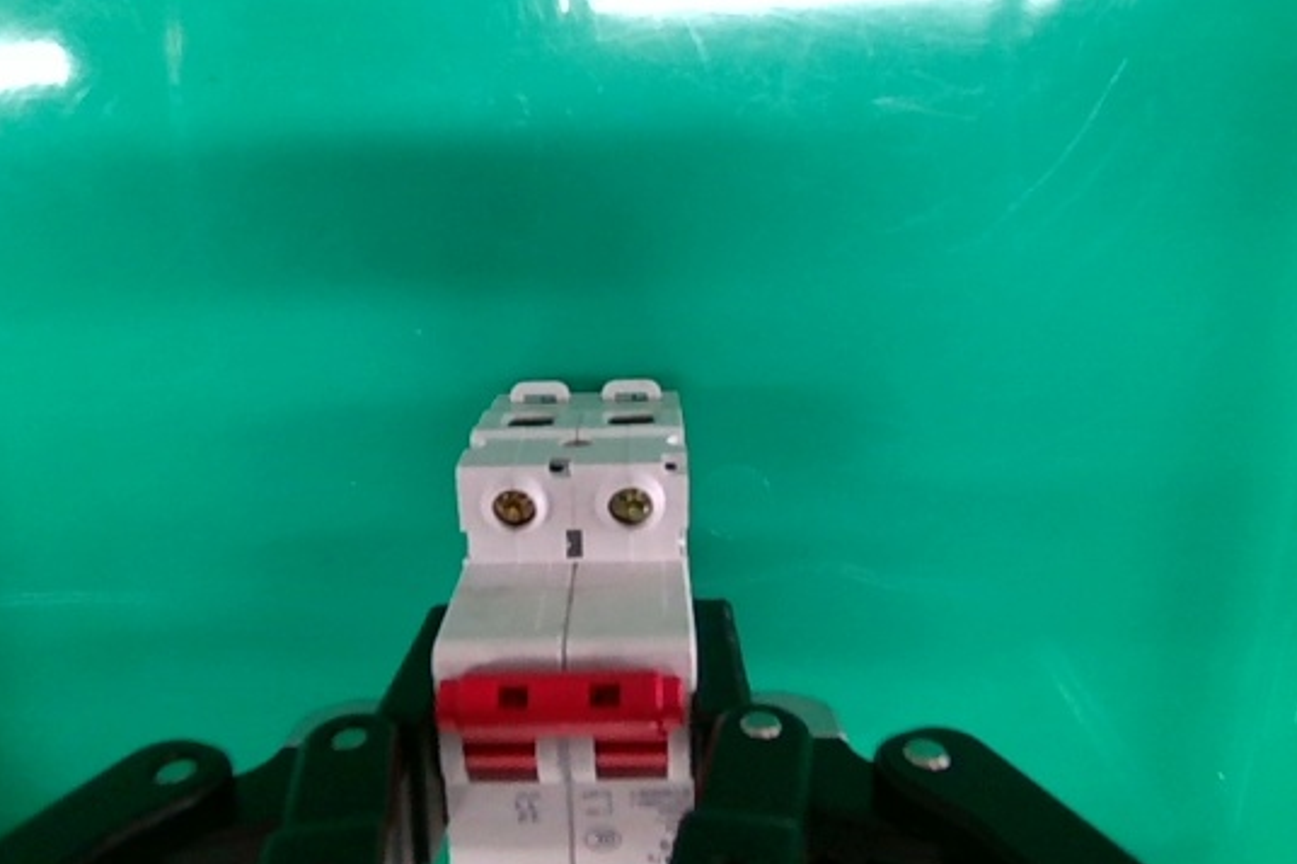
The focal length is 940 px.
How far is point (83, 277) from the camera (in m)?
0.182
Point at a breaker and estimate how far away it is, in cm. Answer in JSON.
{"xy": [567, 659], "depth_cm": 12.4}
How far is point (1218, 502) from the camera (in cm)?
18.7
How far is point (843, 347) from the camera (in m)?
0.181
